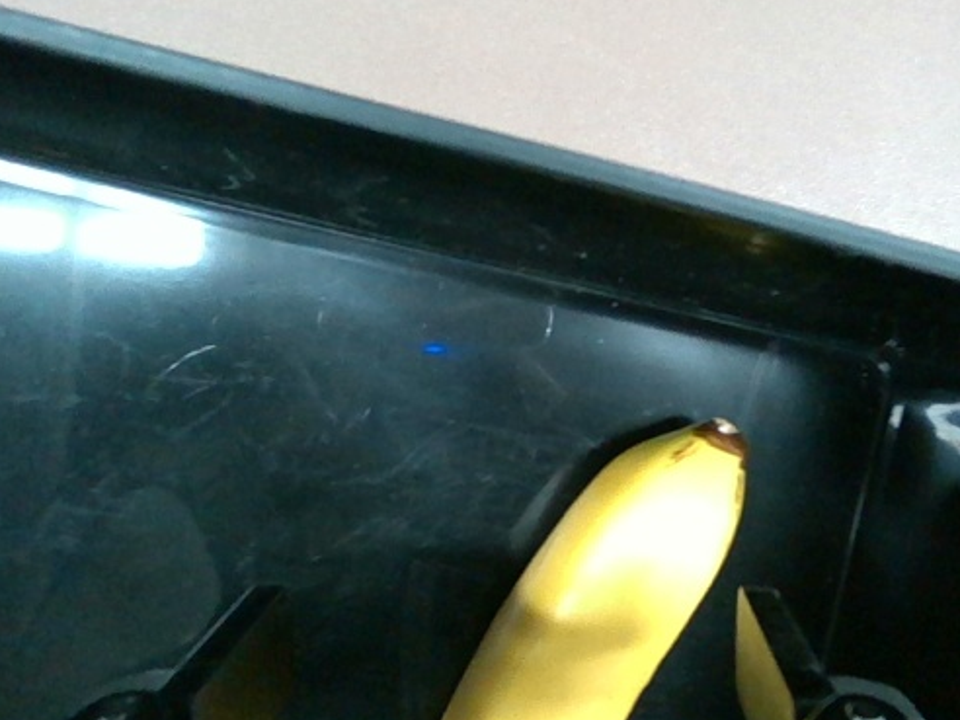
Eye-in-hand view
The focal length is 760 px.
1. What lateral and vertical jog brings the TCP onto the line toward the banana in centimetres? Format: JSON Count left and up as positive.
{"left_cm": -2.0, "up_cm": 0.2}
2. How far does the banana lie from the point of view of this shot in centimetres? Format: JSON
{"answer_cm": 16.6}
